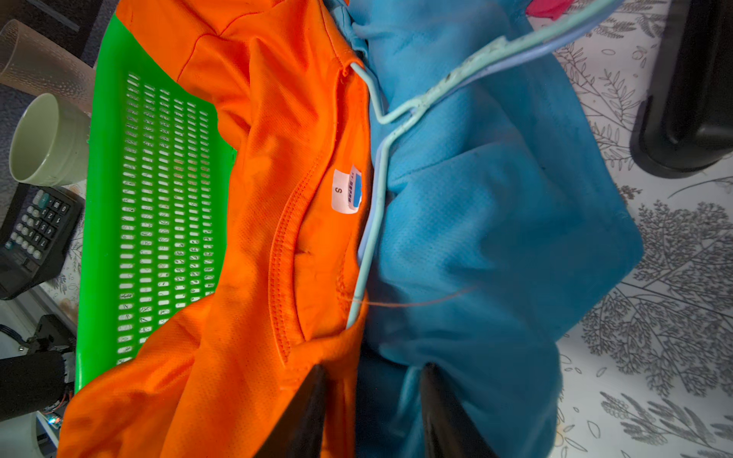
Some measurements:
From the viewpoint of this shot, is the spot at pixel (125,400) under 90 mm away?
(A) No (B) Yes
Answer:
A
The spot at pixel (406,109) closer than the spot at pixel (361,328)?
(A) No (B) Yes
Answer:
A
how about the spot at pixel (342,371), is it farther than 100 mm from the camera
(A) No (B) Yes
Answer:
A
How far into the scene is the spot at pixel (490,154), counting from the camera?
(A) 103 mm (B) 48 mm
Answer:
A
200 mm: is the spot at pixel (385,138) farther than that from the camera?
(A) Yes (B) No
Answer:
B
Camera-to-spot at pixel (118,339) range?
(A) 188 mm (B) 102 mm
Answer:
A
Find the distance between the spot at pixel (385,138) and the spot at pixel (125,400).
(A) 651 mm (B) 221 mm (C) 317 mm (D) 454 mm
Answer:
B
